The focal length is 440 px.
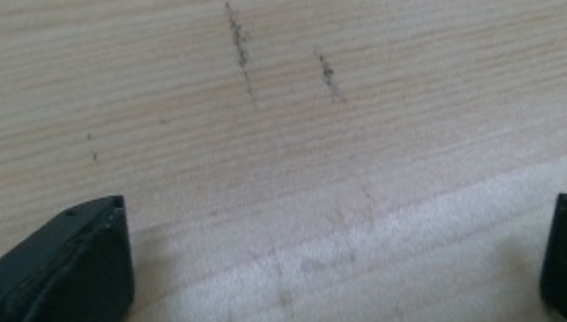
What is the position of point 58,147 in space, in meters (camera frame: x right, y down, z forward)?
(-0.059, -0.003, 0.116)

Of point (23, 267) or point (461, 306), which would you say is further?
point (461, 306)

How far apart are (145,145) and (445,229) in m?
0.08

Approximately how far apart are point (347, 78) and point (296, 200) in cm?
3.8

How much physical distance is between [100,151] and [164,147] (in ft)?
0.05

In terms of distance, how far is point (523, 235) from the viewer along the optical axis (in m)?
0.10

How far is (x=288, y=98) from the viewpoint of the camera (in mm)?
120

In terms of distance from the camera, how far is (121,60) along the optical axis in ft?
0.42

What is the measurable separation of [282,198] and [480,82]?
62mm

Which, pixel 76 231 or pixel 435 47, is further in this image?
pixel 435 47

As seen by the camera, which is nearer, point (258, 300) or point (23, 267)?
point (23, 267)

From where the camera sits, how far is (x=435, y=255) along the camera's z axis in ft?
0.33

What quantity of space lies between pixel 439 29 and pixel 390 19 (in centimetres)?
1.4

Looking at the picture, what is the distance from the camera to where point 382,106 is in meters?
0.12

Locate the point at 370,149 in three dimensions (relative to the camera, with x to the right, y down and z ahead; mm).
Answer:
(22, -3, 113)

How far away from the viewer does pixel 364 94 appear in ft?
0.39

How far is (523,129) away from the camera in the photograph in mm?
113

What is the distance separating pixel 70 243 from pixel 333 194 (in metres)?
0.06

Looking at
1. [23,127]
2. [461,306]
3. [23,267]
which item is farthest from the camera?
[23,127]

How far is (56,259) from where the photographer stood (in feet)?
0.21

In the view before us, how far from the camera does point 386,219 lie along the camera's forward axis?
4.12 inches

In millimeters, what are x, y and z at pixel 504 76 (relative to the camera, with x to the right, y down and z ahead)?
(60, -23, 120)

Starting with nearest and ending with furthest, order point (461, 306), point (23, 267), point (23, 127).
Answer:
1. point (23, 267)
2. point (461, 306)
3. point (23, 127)
